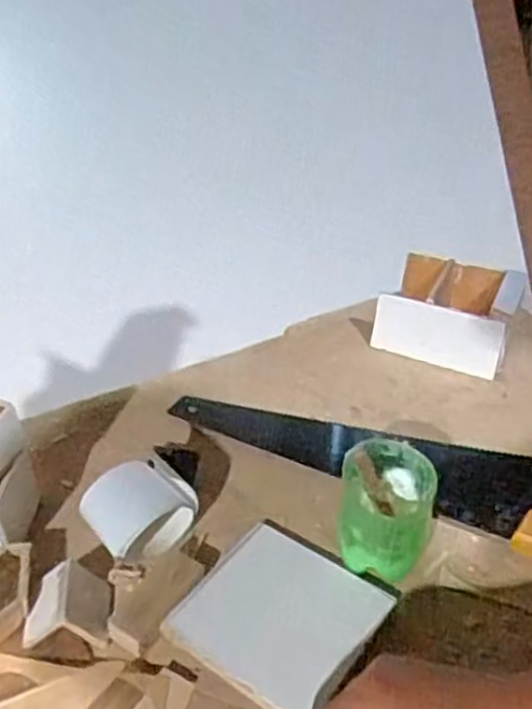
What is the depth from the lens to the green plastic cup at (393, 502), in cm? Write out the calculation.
Edge pixels: (393, 439), (379, 580)
True size across the line of sight ≈ 8.9 cm
Size in pixels = √((393 − 379)² + (580 − 439)²) = 142 px
Focal length ≈ 740 px
Distance from the camera = focal length × true size ÷ size in pixels = 740 × 8.9 ÷ 142 = 46.4 cm
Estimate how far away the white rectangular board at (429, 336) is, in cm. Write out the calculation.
Edge pixels: (373, 321), (504, 352)
True size across the line of sight ≈ 11.7 cm
Size in pixels = √((504 − 373)² + (352 − 321)²) = 135 px
Distance from the camera = focal length × true size ÷ size in pixels = 740 × 11.7 ÷ 135 = 64.1 cm
